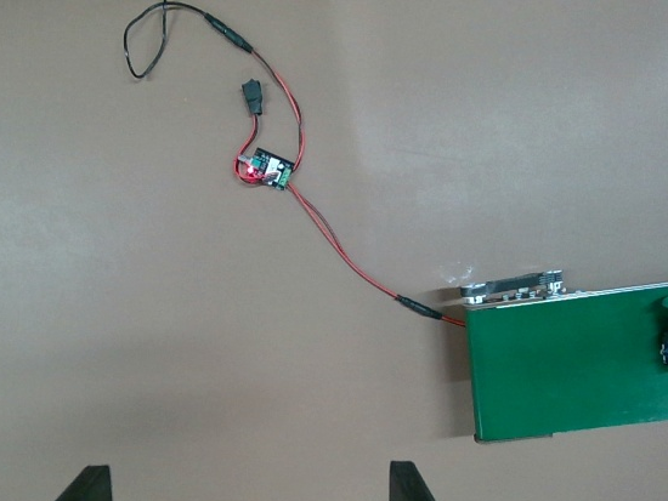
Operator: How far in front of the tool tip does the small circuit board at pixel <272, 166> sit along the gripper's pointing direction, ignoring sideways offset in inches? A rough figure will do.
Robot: ~16 inches.
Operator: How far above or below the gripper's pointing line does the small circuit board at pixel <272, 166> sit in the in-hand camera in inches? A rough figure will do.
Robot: Up 7 inches.
